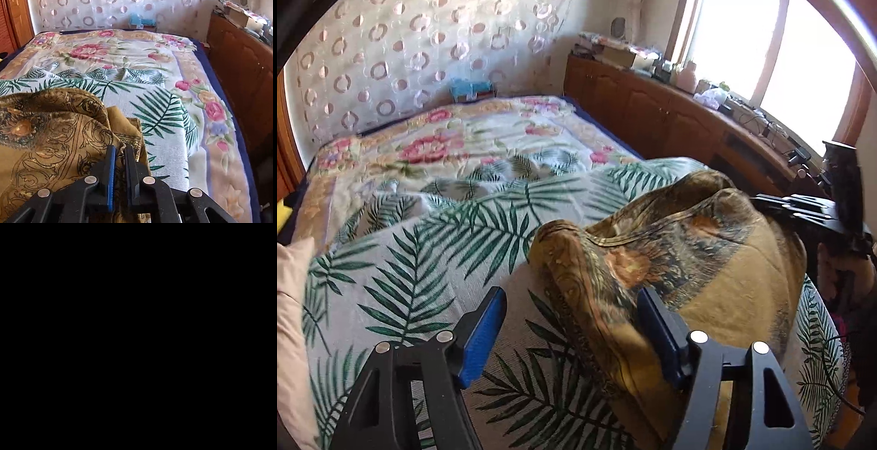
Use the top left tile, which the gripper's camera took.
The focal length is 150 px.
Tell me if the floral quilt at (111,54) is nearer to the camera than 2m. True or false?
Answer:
true
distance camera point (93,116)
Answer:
0.159m
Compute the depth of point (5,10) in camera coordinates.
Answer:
0.681m
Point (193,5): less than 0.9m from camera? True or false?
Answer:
false
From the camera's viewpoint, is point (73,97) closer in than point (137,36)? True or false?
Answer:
true
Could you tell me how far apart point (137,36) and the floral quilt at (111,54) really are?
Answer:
0.362m
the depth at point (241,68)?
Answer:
1.080m
